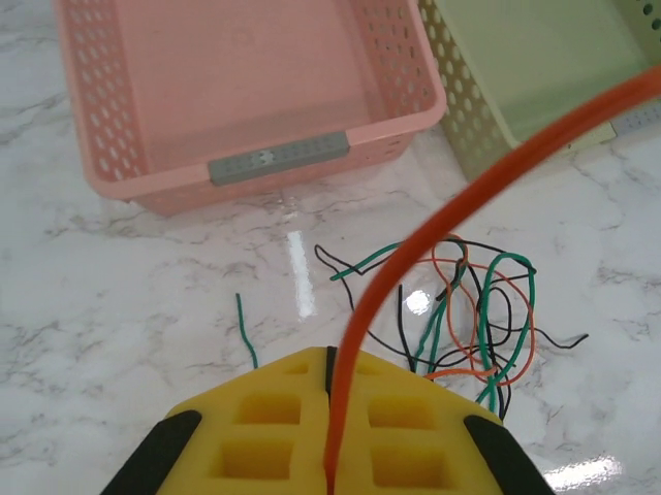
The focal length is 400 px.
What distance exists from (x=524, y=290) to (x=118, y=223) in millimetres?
306

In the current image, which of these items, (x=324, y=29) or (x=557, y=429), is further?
(x=324, y=29)

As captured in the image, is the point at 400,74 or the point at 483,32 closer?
the point at 400,74

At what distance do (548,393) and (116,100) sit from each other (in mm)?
369

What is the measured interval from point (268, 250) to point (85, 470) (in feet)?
0.62

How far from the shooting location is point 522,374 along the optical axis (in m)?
0.28

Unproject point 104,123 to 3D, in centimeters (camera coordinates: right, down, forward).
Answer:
(-14.0, -7.7, 25.0)

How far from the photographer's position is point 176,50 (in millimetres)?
323

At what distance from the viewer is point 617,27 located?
0.34 metres

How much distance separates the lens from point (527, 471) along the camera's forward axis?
52mm

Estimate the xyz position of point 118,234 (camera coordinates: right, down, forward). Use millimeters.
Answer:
(-155, -9, 295)

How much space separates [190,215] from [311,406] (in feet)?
0.85

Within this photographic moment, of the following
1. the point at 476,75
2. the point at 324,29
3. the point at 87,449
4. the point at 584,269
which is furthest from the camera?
the point at 324,29

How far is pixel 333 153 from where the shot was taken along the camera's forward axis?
0.23 meters

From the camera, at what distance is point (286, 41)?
328mm

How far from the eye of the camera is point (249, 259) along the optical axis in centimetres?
29.6

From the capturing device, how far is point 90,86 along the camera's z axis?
244 mm

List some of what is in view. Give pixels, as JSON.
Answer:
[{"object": "orange cable", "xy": [434, 232]}]
